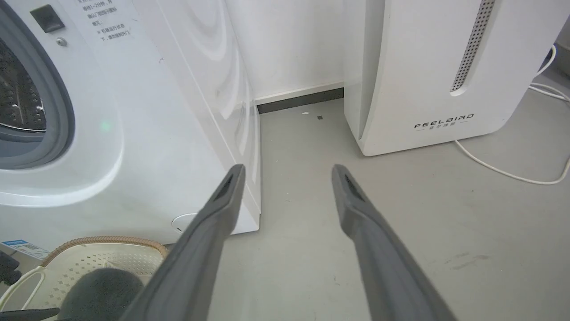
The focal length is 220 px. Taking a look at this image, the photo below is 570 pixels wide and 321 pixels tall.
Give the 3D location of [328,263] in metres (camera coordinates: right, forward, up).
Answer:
(0.095, 0.453, -0.218)

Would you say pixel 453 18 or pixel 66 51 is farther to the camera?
pixel 453 18

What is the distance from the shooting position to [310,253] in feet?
1.562

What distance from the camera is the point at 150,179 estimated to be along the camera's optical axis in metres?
0.350

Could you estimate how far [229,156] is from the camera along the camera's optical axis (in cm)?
38.0

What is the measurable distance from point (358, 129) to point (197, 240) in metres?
0.575

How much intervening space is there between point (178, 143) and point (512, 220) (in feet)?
2.129

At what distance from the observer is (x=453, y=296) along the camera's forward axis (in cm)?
36.8

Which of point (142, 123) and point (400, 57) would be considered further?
point (400, 57)

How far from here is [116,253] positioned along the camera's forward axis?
0.440 m

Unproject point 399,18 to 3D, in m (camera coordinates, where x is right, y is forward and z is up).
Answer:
(0.189, 0.349, 0.227)

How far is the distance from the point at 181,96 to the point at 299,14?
21.64 inches

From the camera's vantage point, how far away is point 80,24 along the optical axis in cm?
19.4

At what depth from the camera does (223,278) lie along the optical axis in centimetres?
47.3

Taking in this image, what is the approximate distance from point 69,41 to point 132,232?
38.9cm

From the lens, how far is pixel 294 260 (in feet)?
1.544

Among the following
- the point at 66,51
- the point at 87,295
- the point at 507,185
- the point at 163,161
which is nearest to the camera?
the point at 66,51

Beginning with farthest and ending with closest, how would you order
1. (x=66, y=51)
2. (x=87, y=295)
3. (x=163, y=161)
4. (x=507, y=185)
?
(x=507, y=185), (x=87, y=295), (x=163, y=161), (x=66, y=51)

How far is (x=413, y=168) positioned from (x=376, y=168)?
9.3 centimetres

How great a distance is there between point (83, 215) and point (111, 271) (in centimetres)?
12.2

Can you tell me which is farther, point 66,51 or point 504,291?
point 504,291

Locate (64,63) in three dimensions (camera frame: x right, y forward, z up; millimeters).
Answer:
(-248, 237, 107)

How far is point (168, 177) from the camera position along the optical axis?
1.146 ft
